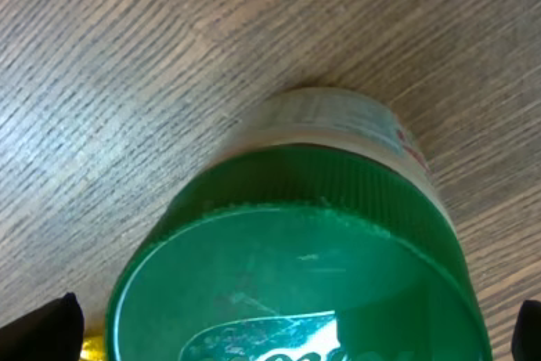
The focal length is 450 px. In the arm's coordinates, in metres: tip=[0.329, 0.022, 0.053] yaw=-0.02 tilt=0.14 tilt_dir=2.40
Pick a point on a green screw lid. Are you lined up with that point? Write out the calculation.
Green screw lid: pixel (294, 302)
Where the gripper would land: (296, 321)
Gap right in the picture ≈ 0.002 m
Gap up in the picture ≈ 0.019 m
Picture right, in the arm's axes = (cos(yaw), sin(yaw)) = (cos(-0.02), sin(-0.02)) = (1.000, -0.020)
Picture up, in the arm's axes = (-sin(yaw), cos(yaw)) = (0.020, 1.000)
Move = gap right × picture right + gap up × picture up = 0.002 × (1.000, -0.020) + 0.019 × (0.020, 1.000) = (0.002, 0.019) m
Goal = tip + move = (0.329, 0.022) + (0.002, 0.019) = (0.331, 0.041) m
Distance to move = √(0.002² + 0.019²) = 0.019 m
Lined up (within 0.02 m)? 0.019 < 0.02, so yes
